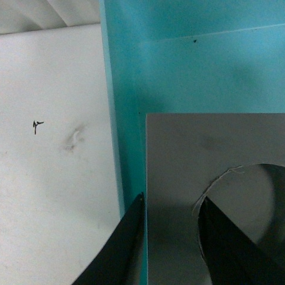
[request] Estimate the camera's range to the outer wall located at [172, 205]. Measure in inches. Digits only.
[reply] 3.6
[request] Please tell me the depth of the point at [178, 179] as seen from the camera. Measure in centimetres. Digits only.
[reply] 9.2
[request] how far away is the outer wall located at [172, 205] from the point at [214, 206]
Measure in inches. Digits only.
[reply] 0.6
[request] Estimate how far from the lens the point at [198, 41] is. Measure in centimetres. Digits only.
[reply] 25.7
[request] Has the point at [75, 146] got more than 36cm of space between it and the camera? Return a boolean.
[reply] False
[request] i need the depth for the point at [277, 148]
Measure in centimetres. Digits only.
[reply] 9.3
